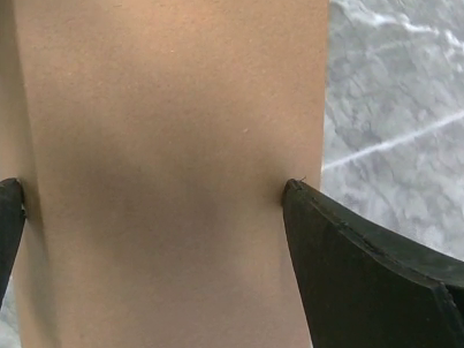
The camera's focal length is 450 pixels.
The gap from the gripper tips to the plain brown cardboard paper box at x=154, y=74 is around 40 millimeters.
